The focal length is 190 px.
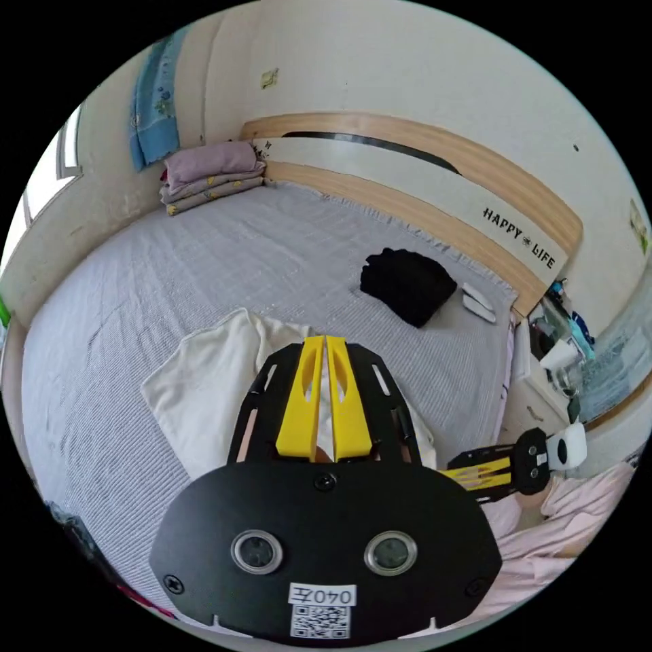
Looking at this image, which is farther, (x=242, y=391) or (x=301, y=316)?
(x=301, y=316)

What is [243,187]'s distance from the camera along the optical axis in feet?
3.057

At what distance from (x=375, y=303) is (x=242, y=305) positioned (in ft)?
1.164

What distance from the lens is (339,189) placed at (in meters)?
0.784

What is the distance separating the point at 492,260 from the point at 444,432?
0.666 meters

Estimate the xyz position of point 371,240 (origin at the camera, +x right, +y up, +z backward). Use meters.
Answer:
(0.172, 0.362, -0.690)

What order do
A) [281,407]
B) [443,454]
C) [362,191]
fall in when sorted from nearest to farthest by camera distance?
[281,407]
[443,454]
[362,191]

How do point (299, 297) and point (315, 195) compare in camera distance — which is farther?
point (315, 195)

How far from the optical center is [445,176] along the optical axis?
49.1 cm

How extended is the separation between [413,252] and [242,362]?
55.6 cm

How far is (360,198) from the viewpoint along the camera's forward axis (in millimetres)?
755

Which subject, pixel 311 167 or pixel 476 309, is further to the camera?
pixel 311 167

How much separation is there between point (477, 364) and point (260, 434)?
56.2 centimetres

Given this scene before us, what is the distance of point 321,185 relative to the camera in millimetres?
821

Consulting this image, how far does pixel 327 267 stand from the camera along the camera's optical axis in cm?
57.1

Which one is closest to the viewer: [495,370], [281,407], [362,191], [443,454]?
[281,407]

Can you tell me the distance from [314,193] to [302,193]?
83 millimetres

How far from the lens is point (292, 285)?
513mm

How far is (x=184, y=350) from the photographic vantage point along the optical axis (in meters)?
0.371

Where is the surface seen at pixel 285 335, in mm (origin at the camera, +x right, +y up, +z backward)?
(-95, -7, -419)

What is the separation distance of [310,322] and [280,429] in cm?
39.1

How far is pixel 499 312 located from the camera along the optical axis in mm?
537

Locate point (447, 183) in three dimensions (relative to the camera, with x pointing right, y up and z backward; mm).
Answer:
(452, 560, -501)
